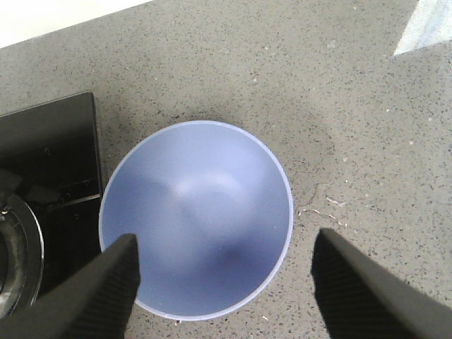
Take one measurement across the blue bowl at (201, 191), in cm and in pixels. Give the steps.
Physical size ~ 15.1 cm
Edge pixels: (146, 138), (250, 298)
Size in pixels = sqrt((250 - 146)**2 + (298 - 138)**2) = 191 px
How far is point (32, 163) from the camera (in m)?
0.380
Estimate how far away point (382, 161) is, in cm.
32.4
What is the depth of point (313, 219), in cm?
31.6
